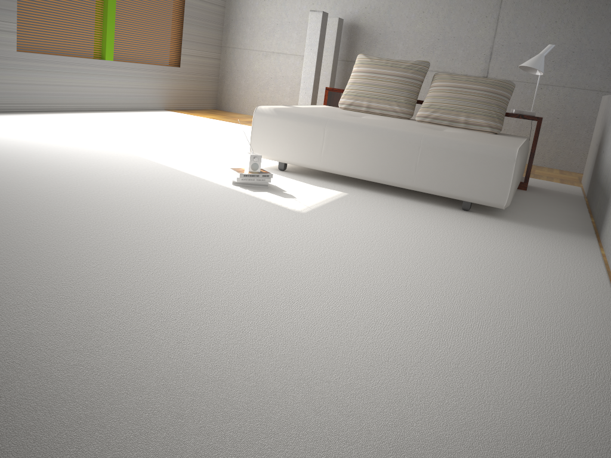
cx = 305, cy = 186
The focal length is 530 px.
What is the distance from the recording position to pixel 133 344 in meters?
1.58

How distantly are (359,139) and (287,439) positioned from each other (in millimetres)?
3039

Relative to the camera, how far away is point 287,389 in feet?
4.76

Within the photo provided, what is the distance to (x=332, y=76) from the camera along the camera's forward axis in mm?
8043

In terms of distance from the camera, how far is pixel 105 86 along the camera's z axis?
6972 millimetres

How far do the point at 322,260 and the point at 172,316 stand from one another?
2.94ft

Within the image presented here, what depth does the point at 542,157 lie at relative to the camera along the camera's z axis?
7.22 m

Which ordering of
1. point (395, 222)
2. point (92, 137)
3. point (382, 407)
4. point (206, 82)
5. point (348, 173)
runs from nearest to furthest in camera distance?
point (382, 407) → point (395, 222) → point (348, 173) → point (92, 137) → point (206, 82)

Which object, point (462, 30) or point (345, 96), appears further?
point (462, 30)

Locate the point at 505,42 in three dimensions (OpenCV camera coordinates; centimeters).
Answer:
(273, -198, 722)

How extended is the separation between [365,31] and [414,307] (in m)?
6.58

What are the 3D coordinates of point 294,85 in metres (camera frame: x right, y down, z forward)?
(-0.18, -1.66, 8.65)

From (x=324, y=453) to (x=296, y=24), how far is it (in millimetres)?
7944

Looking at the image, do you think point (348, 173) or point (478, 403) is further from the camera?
point (348, 173)

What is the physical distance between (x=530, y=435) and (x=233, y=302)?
104 centimetres

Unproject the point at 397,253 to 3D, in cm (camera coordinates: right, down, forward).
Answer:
(48, 35, 274)

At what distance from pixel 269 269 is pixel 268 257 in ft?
0.48

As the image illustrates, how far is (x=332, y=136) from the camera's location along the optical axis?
4194 mm

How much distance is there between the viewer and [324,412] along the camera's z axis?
54.2 inches

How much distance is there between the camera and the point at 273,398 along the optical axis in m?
1.41

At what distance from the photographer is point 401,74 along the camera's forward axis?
5.33 metres

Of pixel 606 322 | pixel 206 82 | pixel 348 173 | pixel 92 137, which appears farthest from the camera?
pixel 206 82
